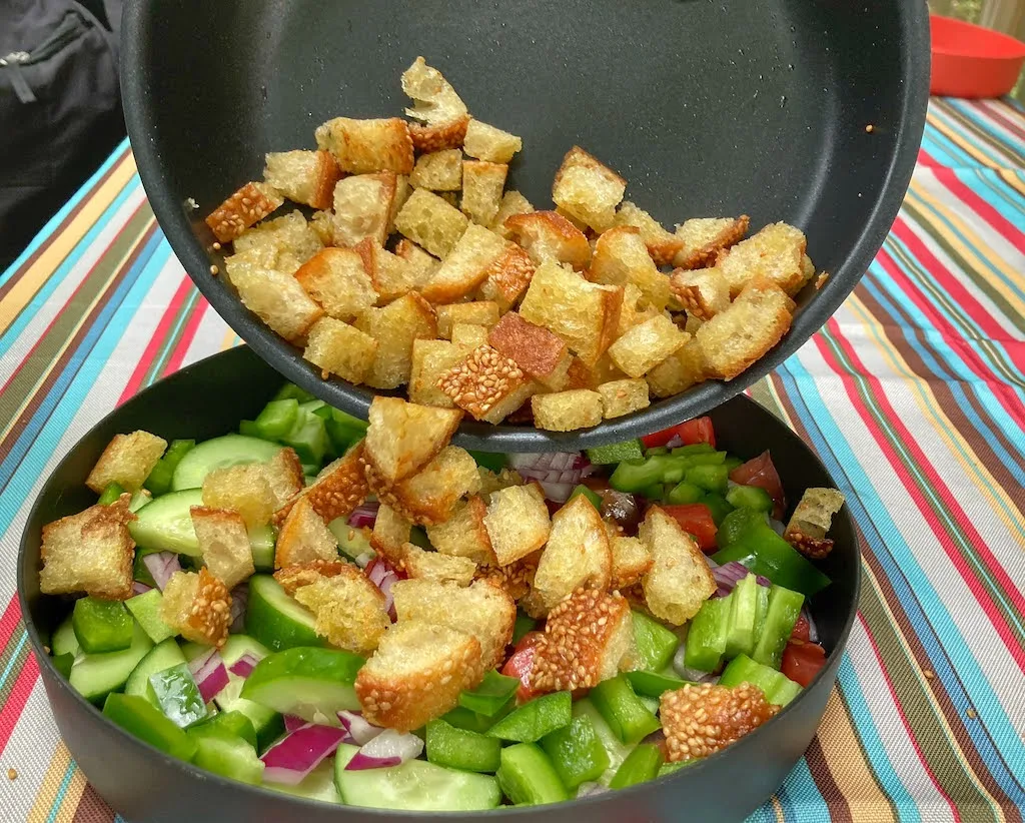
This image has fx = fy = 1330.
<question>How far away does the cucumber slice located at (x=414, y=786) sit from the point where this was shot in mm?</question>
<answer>354</answer>
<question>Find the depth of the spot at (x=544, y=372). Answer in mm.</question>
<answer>379</answer>
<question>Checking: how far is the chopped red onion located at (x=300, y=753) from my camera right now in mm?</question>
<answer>356</answer>
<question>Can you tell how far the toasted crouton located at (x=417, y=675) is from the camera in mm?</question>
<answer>353</answer>
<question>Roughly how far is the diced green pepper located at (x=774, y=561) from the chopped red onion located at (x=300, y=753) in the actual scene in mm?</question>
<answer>160</answer>
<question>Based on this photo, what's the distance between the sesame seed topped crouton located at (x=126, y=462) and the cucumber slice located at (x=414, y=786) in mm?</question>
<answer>147</answer>
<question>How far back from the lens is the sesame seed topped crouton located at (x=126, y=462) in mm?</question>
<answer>426</answer>
